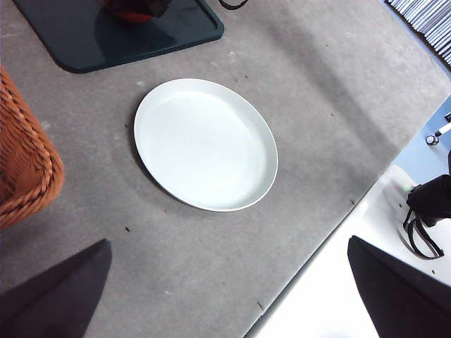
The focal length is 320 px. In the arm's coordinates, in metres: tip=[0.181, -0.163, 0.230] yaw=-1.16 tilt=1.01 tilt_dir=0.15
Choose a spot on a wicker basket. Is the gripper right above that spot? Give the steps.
Wicker basket: pixel (32, 169)
Spot straight below the gripper: (144, 328)
Offset right in the image ≈ -0.115 m
Offset up in the image ≈ 0.104 m
Image right, in the arm's axes = (cos(yaw), sin(yaw)) = (cos(-1.16), sin(-1.16)) = (0.399, -0.917)
Image up, in the arm's axes = (-sin(yaw), cos(yaw)) = (0.917, 0.399)
Move = offset right × image right + offset up × image up = -0.115 × (0.399, -0.917) + 0.104 × (0.917, 0.399) = (0.049, 0.147) m
Target = tip + move = (0.181, -0.163) + (0.049, 0.147) = (0.230, -0.016) m
Distance to move = √(0.049² + 0.147²) = 0.155 m
Lined up (within 0.02 m)? 0.155 ≥ 0.02, so no
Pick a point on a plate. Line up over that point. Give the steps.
Plate: pixel (206, 144)
Spot straight below the gripper: (144, 328)
Offset right in the image ≈ 0.043 m
Offset up in the image ≈ 0.209 m
Image right, in the arm's axes = (cos(yaw), sin(yaw)) = (cos(-1.16), sin(-1.16)) = (0.399, -0.917)
Image up, in the arm's axes = (-sin(yaw), cos(yaw)) = (0.917, 0.399)
Move = offset right × image right + offset up × image up = 0.043 × (0.399, -0.917) + 0.209 × (0.917, 0.399) = (0.209, 0.044) m
Target = tip + move = (0.181, -0.163) + (0.209, 0.044) = (0.390, -0.119) m
Distance to move = √(0.209² + 0.044²) = 0.214 m
Lined up before the move (within 0.02 m)? 0.214 ≥ 0.02, so no
